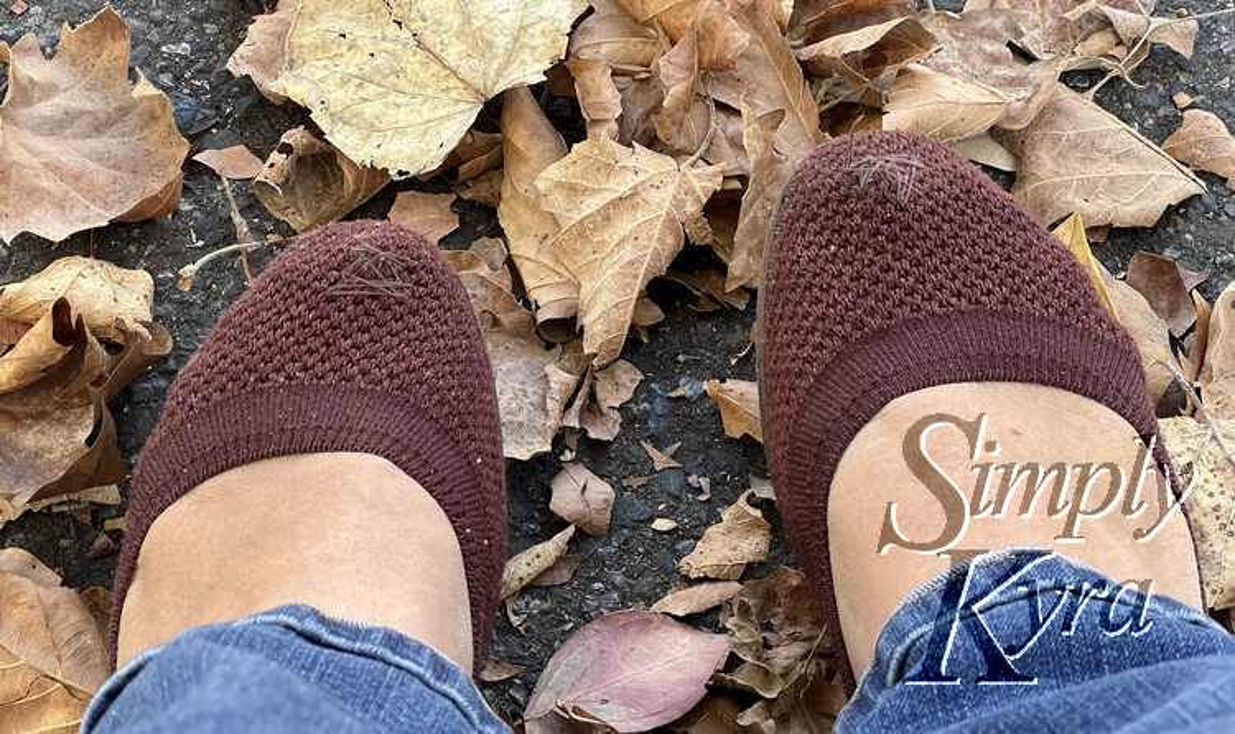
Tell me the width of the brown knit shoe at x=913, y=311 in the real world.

Approx. 8.9 cm

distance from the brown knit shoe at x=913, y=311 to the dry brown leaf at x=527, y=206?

Approx. 11.6 cm

